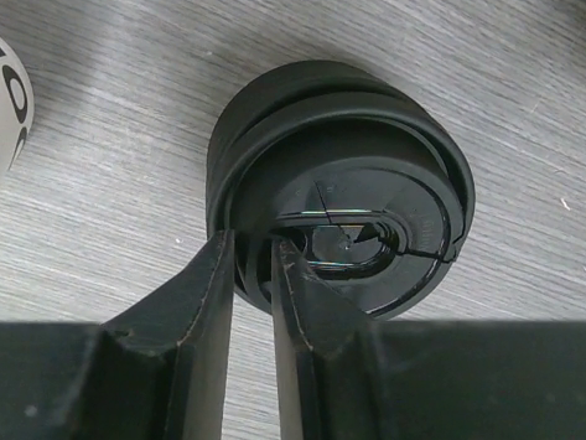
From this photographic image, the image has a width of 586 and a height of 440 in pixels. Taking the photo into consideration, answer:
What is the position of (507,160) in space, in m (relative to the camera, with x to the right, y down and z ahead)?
(0.097, -0.027, 0.225)

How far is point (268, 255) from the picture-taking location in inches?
5.95

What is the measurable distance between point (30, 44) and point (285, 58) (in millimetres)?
96

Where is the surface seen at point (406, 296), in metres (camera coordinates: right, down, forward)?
(0.039, 0.026, 0.171)

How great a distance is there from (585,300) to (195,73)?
234 mm

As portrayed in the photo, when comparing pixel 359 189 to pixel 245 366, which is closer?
pixel 359 189

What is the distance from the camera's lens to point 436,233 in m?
0.158

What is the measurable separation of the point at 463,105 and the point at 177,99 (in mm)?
120

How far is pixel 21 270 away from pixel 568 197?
25.5 cm

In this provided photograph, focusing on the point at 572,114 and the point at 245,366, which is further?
the point at 245,366

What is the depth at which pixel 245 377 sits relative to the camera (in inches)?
10.00

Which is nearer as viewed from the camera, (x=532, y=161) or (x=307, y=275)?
(x=307, y=275)

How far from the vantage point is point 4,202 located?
19.2 cm

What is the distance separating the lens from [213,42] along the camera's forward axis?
0.180 meters

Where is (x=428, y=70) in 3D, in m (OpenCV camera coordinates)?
(0.055, -0.062, 0.200)

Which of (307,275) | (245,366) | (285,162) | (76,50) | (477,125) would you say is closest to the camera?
(307,275)

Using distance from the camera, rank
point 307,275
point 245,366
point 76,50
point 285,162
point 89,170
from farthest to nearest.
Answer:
point 245,366
point 89,170
point 76,50
point 285,162
point 307,275

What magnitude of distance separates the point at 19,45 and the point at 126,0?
4.3 centimetres

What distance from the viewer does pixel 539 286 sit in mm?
261

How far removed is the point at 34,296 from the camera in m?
0.213

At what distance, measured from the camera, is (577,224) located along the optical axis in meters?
0.248

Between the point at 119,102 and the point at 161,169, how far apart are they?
0.032 metres

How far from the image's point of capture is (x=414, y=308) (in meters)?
0.252
